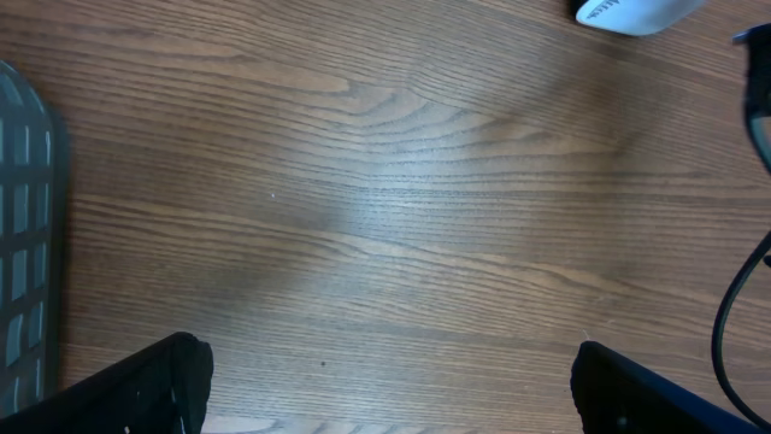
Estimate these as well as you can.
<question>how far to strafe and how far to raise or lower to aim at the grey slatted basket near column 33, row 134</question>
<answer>Approximately 7.9 inches to the left and 0.7 inches up.</answer>
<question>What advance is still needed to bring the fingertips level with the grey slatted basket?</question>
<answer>It's 5.9 inches.</answer>
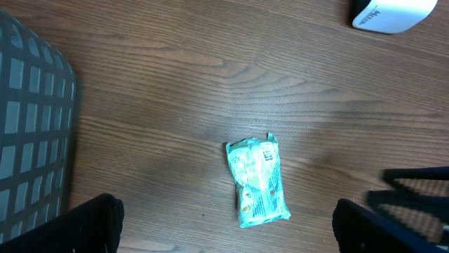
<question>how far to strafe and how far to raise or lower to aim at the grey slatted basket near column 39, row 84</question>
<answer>Approximately 6.9 inches to the left and 0.6 inches up.</answer>
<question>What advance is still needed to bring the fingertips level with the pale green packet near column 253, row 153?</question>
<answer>It's 7.9 inches.</answer>
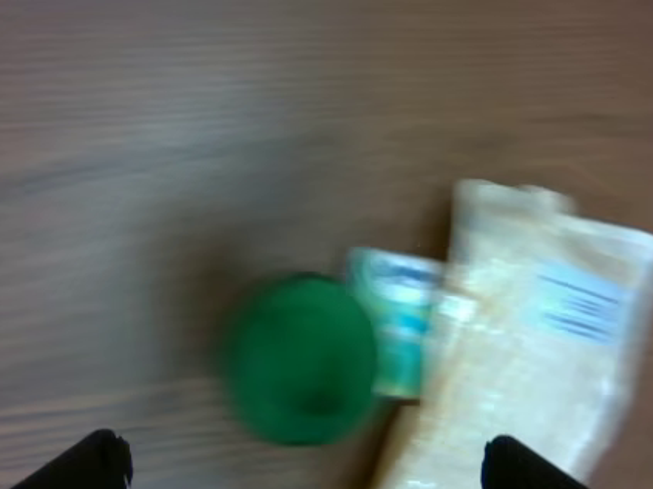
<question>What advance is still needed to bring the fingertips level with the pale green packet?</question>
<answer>It's 6.1 inches.</answer>
